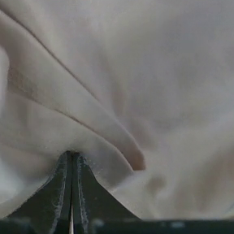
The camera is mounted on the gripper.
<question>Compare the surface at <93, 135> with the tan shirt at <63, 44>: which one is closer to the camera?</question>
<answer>tan shirt at <63, 44></answer>
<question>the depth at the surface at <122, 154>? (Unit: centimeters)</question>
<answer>15.3</answer>
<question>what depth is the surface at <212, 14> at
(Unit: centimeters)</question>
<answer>13.3</answer>
